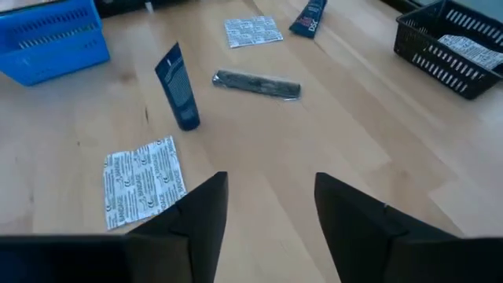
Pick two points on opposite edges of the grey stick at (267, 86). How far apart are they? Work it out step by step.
Real size: about 12.8 cm
Opposite edges: (213, 77), (300, 92)
Apparent size = sqrt((300 - 213)^2 + (92 - 77)^2) = 88 px
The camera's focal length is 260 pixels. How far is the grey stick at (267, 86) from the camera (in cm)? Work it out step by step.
Depth = focal length * real size / apparent size = 260 * 12.8 / 88 = 37.8 cm
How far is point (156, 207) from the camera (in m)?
0.264
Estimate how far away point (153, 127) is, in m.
0.326
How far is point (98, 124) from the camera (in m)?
0.333
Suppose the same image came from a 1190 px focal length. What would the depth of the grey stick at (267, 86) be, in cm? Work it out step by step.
Depth = focal length * real size / apparent size = 1190 * 12.8 / 88 = 173.1 cm
